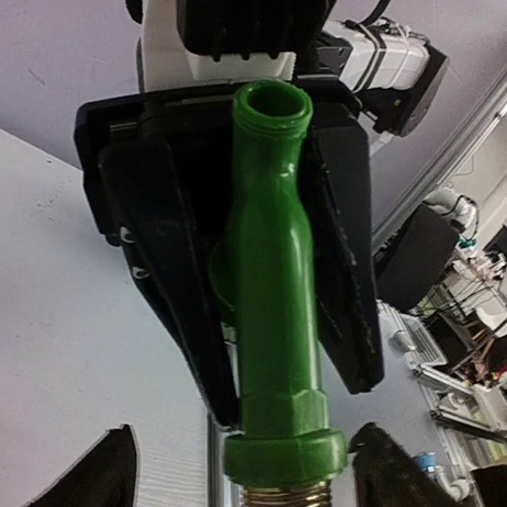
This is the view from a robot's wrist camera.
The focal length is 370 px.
> fingertips—the green tap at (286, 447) distance?
35 millimetres
